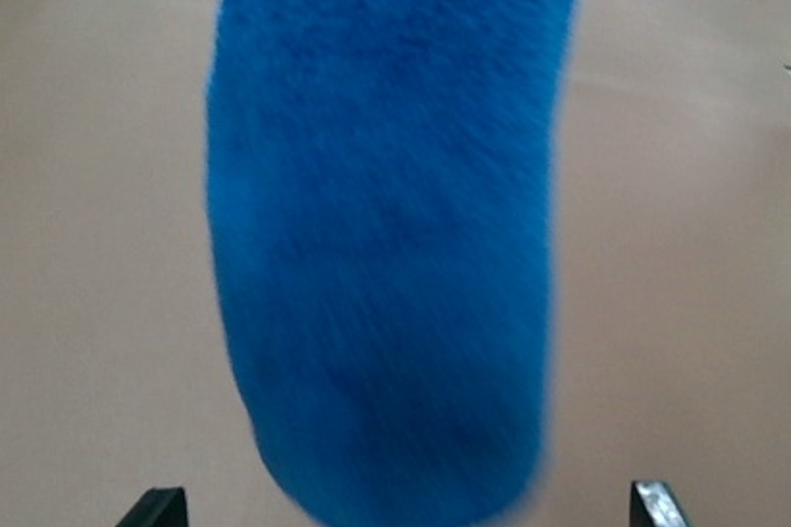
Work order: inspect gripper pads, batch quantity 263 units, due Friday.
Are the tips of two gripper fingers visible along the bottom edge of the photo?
Yes, they are
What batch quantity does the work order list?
263 units
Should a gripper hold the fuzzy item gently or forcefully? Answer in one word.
Gently
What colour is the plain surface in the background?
Beige or light brown
fingers -> the spot at (397,133): lateral, vertical, depth (m)?
left 0.001, up 0.080, back 0.020
